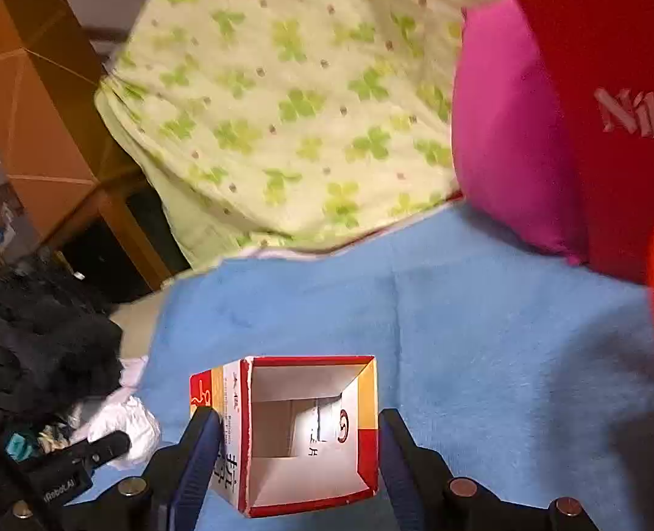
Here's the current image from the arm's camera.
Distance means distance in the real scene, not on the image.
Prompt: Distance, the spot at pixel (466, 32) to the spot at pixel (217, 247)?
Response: about 92.3 cm

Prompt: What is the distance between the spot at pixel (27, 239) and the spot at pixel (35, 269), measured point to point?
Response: about 348.4 cm

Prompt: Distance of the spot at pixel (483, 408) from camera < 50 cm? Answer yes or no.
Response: yes

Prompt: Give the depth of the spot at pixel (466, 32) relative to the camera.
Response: about 52.8 cm

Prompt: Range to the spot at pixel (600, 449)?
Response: about 17.7 cm

